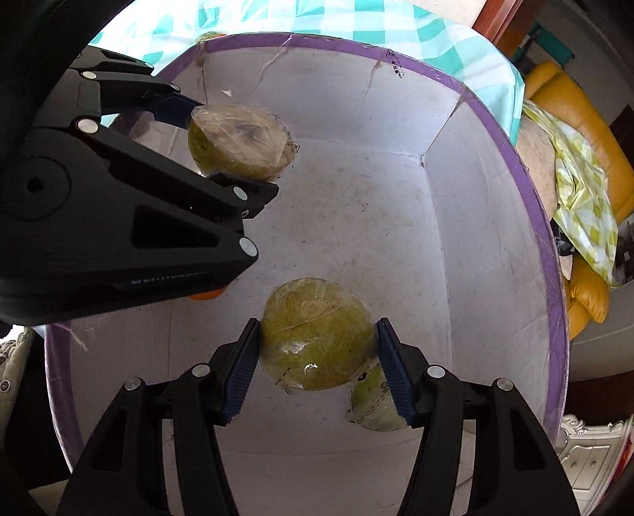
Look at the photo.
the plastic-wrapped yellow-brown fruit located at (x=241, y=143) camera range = 0.11 metres
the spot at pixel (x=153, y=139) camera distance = 0.12 metres
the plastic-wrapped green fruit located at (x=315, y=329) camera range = 0.10 metres
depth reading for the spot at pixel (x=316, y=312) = 0.10 metres
